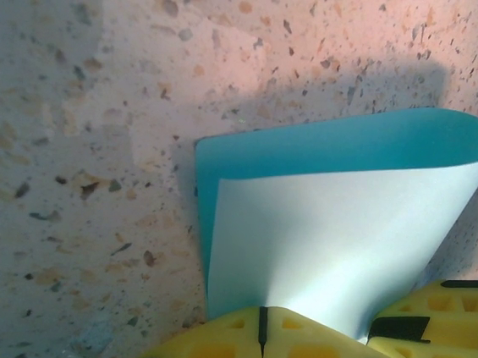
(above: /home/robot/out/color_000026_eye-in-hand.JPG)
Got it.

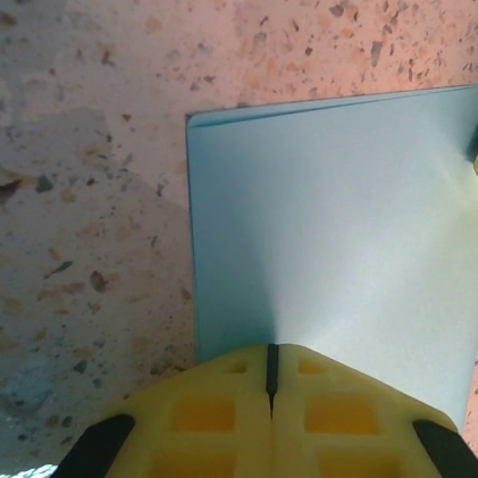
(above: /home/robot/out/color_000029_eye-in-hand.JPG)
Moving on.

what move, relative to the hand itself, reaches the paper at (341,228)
1.4 centimeters to the right / 2.6 centimeters up / 1.3 centimeters forward

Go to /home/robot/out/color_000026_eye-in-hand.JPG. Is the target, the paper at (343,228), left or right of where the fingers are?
Right

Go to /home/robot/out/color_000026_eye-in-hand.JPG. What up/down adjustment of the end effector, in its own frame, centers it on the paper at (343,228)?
2.4 centimeters up

